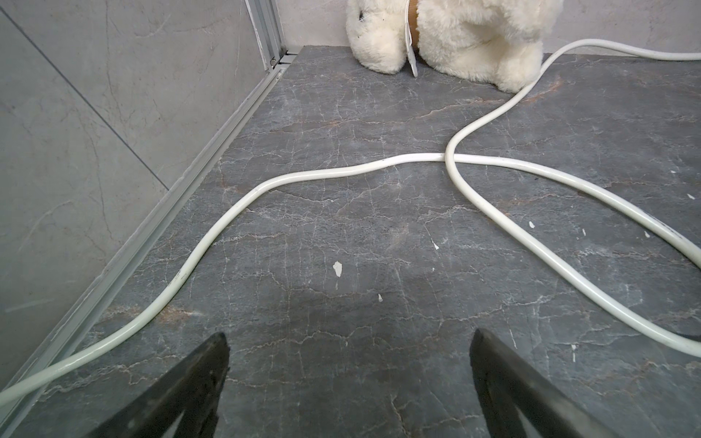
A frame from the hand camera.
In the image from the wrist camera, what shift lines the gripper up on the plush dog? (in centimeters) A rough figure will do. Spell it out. fourteen centimetres to the right, twelve centimetres up
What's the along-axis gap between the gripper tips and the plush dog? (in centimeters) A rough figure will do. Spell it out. twenty-four centimetres
